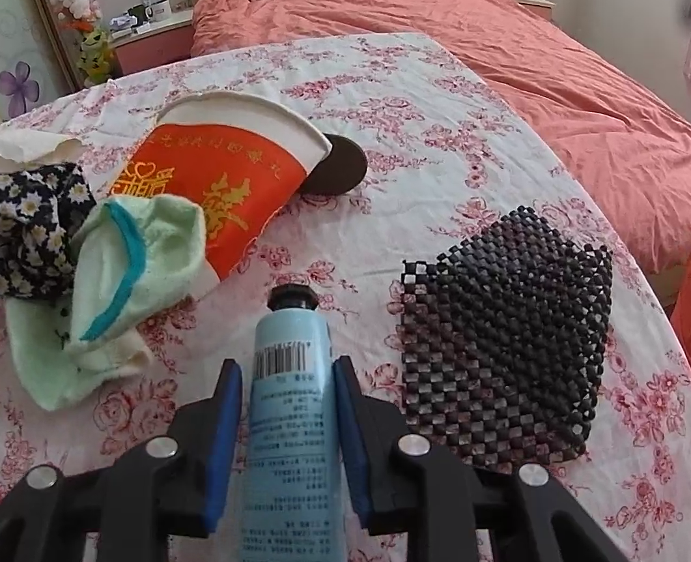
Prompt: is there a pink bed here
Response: Yes.

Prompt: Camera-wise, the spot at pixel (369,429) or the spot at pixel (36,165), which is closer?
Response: Looking at the spot at pixel (369,429) and the spot at pixel (36,165), what sits nearer the lens is the spot at pixel (369,429).

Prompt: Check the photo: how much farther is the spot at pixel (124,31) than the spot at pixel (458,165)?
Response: The front-to-back separation from the spot at pixel (458,165) back to the spot at pixel (124,31) is 116.4 centimeters.

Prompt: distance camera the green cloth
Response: The range from the camera to the green cloth is 10.7 centimeters.

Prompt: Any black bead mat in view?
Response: Yes.

